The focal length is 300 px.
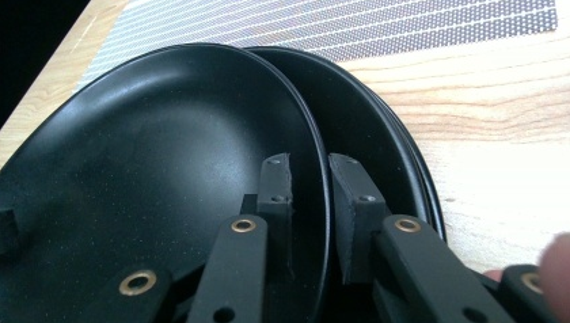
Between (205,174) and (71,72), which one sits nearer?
(205,174)

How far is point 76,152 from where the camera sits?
0.632ft

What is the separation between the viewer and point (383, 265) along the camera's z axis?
0.217 ft

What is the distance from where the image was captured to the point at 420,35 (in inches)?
6.34

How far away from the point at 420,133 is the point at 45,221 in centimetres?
21.9

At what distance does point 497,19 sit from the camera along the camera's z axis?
144 mm

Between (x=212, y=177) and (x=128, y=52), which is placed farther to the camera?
(x=128, y=52)

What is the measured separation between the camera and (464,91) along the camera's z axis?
136 millimetres

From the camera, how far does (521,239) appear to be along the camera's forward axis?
10.3cm

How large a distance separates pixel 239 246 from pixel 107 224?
0.15 metres

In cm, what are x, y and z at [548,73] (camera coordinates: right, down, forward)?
(11.0, -3.7, 12.3)

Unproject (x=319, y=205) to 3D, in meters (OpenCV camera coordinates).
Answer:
(0.011, 0.014, 0.092)

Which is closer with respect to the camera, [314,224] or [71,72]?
[314,224]

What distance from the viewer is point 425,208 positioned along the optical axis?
8.5cm

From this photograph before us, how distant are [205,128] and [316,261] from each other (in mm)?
114

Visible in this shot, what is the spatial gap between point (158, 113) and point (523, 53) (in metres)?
0.20

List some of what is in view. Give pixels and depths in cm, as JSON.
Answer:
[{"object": "top plate", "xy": [154, 155], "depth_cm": 18.1}]

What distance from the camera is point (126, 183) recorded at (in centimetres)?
18.0
